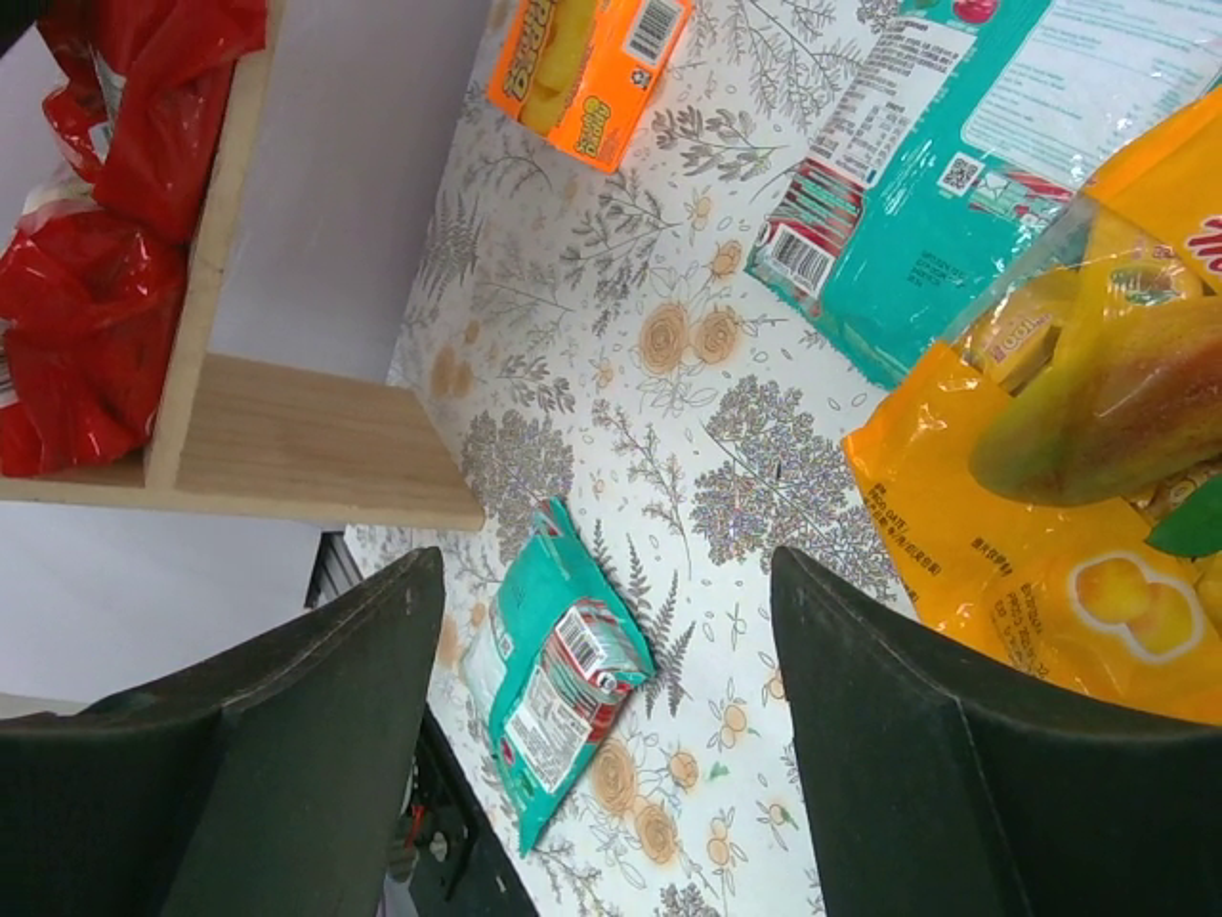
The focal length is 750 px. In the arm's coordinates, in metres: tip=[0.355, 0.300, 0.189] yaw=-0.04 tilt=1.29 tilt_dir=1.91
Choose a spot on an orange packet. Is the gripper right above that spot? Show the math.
Orange packet: pixel (583, 62)
Where the gripper would land: (931, 589)
Gap right in the image ≈ -0.178 m
Gap up in the image ≈ 0.307 m
Image right, in the arm's axes = (cos(yaw), sin(yaw)) = (cos(-0.04), sin(-0.04)) = (0.999, -0.040)
Image up, in the arm's axes = (-sin(yaw), cos(yaw)) = (0.040, 0.999)
Move = gap right * image right + gap up * image up = -0.178 * (0.999, -0.040) + 0.307 * (0.040, 0.999) = (-0.166, 0.314) m
Target = tip + move = (0.355, 0.300) + (-0.166, 0.314) = (0.189, 0.614) m
Distance to move = sqrt((-0.166)^2 + 0.314^2) = 0.355 m
Lined up (within 0.02 m)? 0.355 >= 0.02, so no
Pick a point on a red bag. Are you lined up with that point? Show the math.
Red bag: pixel (90, 287)
Where the gripper would land: (931, 589)
Gap right in the image ≈ -0.277 m
Gap up in the image ≈ 0.141 m
Image right, in the arm's axes = (cos(yaw), sin(yaw)) = (cos(-0.04), sin(-0.04)) = (0.999, -0.040)
Image up, in the arm's axes = (-sin(yaw), cos(yaw)) = (0.040, 0.999)
Move = gap right * image right + gap up * image up = -0.277 * (0.999, -0.040) + 0.141 * (0.040, 0.999) = (-0.271, 0.152) m
Target = tip + move = (0.355, 0.300) + (-0.271, 0.152) = (0.084, 0.452) m
Distance to move = sqrt((-0.271)^2 + 0.152^2) = 0.311 m
Lined up (within 0.02 m)? 0.311 >= 0.02, so no
